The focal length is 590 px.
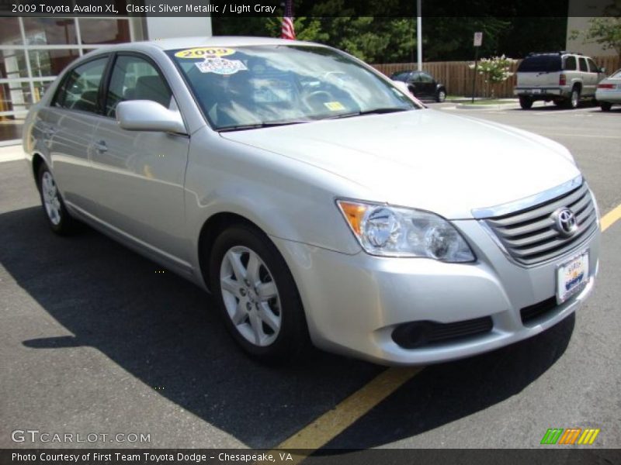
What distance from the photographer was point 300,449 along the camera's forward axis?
7.92ft

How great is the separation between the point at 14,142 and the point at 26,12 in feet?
10.2

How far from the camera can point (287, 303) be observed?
105 inches

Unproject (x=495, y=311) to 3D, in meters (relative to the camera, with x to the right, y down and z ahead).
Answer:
(0.76, 0.32, 2.41)

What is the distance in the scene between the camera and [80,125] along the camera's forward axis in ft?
14.4

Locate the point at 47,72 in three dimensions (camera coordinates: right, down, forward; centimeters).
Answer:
(-596, -364, 1329)

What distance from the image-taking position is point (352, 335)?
2477mm

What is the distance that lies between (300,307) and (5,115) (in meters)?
12.5

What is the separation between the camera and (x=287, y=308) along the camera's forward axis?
268 centimetres

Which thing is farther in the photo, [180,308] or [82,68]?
[82,68]

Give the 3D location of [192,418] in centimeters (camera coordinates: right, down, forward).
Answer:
(-53, 84, 264)

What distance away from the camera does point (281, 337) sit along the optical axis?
2.79 m

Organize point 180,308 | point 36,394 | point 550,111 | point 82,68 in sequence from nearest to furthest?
point 36,394, point 180,308, point 82,68, point 550,111

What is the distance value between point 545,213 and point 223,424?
5.57 ft

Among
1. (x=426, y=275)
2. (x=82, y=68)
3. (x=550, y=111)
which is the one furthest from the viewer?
(x=550, y=111)

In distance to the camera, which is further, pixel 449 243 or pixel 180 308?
pixel 180 308

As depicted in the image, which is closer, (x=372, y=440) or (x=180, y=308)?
(x=372, y=440)

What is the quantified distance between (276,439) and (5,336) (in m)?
1.97

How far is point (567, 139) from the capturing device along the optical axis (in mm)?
10664

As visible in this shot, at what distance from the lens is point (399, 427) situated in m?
2.53

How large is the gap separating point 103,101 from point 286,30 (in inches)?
496

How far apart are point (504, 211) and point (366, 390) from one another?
42.0 inches

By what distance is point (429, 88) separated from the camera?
26.2 meters
